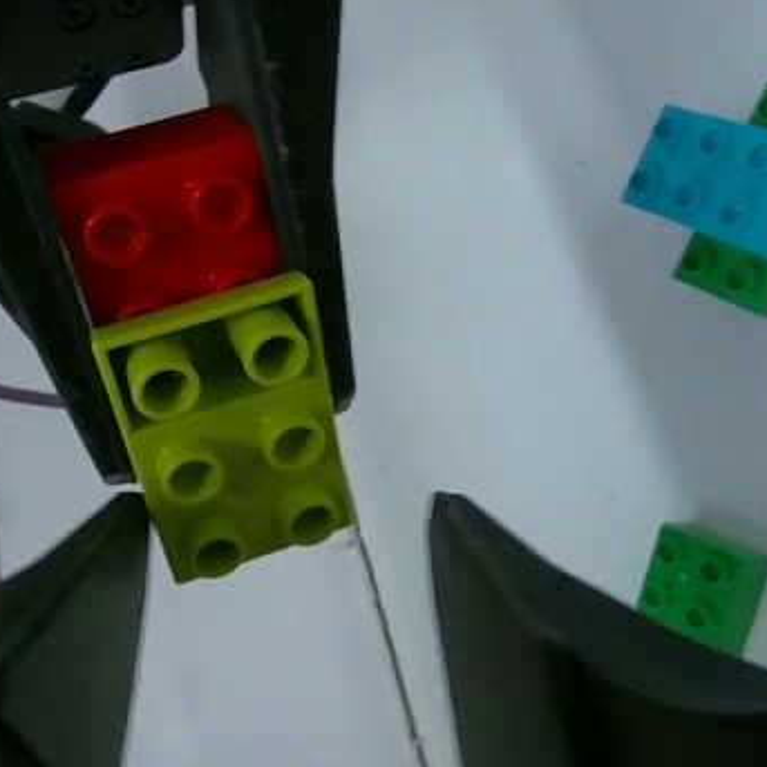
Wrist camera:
If the only one of the red lego seen at [162, 202] and the green brick seen at [703, 586] left unmoved is the one nearest the lens, is the red lego seen at [162, 202] left unmoved?
Answer: Yes
If the camera swivels sideways, in which direction, left or right, does the yellow-green lego seen at [215, 381] get centred before it is lost?
Answer: Left
Should someone behind the camera, looking the same way, grab the green brick seen at [703, 586] with their right or left hand if they want to reach across their body?
Answer: Left
Which side should I shove the yellow-green lego seen at [215, 381] from, left or right, so it slides out of the frame across the closer side edge?
Answer: Right
Which is safer from a crop that removes the top part of the photo, the red lego seen at [162, 202] or the green brick seen at [703, 586]?
Answer: The green brick
Viewing this photo on a small screen that starts at the top and scrolls down, which of the green brick seen at [703, 586] or the yellow-green lego seen at [215, 381] comes into view first?
Answer: The yellow-green lego
